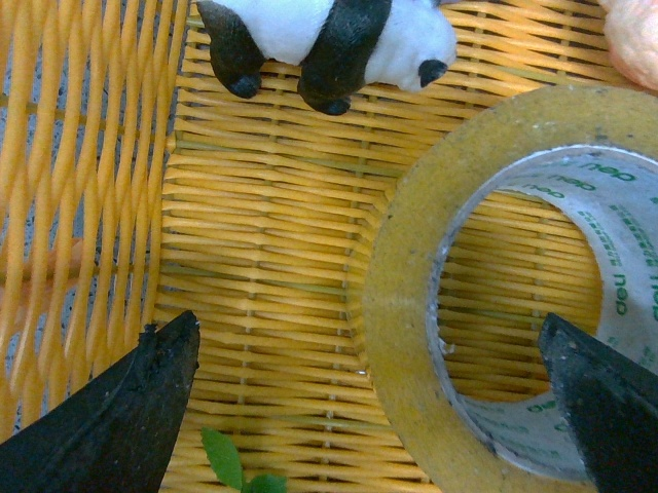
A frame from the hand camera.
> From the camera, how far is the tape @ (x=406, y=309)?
About 9.2 centimetres
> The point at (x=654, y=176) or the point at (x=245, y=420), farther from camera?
The point at (x=245, y=420)
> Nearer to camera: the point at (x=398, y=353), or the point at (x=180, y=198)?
The point at (x=398, y=353)
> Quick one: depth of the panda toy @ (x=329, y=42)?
About 10.7 centimetres
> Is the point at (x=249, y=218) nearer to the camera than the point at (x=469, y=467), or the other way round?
The point at (x=469, y=467)
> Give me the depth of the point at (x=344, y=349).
About 14.2 centimetres
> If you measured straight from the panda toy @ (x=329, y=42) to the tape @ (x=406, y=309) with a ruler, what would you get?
About 7.1 centimetres
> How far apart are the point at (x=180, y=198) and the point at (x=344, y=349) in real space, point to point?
About 7.7 centimetres
